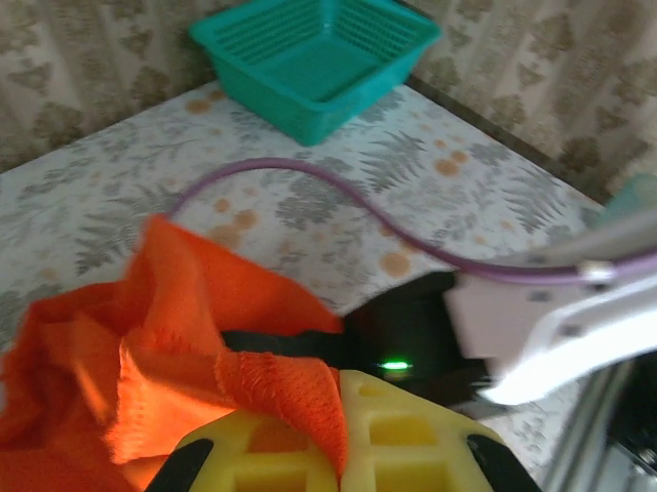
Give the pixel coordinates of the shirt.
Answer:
[205,308]

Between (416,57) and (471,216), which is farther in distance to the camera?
(416,57)

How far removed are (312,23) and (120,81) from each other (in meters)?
0.38

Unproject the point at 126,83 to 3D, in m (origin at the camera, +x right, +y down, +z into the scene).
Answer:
(-0.301, -0.239, 0.581)

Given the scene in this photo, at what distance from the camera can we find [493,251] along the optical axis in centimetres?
55.0

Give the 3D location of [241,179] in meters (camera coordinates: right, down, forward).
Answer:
(-0.127, -0.094, 0.561)

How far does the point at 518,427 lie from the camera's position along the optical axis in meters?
0.42

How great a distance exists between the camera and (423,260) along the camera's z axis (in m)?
0.52

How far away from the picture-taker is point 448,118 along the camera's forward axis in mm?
713

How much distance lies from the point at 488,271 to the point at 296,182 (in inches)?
16.48

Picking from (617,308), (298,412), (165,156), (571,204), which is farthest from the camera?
(571,204)

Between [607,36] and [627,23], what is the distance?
0.03 metres

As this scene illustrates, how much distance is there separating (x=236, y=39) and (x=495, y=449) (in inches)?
27.77

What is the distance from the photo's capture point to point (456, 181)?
0.62 meters

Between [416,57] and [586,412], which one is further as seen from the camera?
[416,57]

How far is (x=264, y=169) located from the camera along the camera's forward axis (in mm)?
579

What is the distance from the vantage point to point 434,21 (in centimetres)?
70.8

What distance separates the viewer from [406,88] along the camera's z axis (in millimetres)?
748
